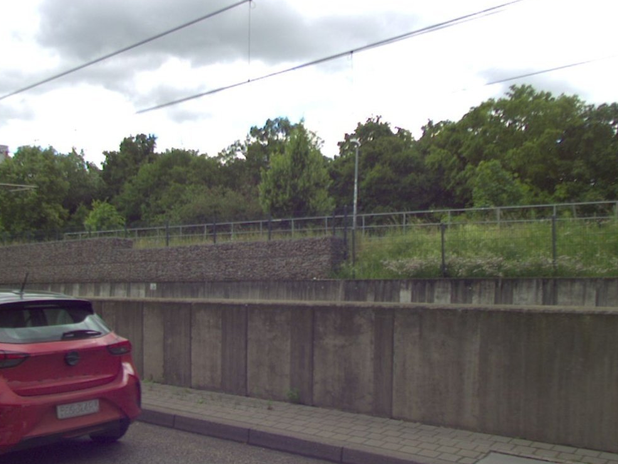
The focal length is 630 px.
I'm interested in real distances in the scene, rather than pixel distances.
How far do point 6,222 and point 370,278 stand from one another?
152 ft

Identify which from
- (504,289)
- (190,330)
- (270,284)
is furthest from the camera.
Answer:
(270,284)

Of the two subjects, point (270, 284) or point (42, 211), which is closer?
point (270, 284)

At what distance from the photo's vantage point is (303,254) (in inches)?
711

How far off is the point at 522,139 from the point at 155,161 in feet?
119

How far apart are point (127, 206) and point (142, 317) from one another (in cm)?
5431

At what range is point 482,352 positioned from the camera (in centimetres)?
538

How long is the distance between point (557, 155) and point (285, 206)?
24.8 metres

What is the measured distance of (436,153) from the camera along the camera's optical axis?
46.3 metres

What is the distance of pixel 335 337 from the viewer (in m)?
6.17

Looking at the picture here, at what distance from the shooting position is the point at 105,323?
3.99m

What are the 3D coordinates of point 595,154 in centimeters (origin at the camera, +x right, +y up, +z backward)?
(1750, 458, -4111)

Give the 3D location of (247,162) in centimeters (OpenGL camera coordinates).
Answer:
(-522, 557, -5247)

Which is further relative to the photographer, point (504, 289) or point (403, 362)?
point (504, 289)

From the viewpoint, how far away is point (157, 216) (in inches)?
2086

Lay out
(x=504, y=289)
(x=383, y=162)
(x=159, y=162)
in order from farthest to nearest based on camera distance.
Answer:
(x=159, y=162), (x=383, y=162), (x=504, y=289)

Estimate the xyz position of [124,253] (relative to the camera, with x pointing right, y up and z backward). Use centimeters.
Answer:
(-689, -77, -2277)

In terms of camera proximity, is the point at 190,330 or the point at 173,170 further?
the point at 173,170

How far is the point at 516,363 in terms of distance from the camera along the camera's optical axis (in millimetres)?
5193

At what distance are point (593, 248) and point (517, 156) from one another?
27.9m

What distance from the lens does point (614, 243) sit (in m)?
14.6

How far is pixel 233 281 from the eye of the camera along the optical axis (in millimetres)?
18860

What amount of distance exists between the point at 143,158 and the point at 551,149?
39.1 meters
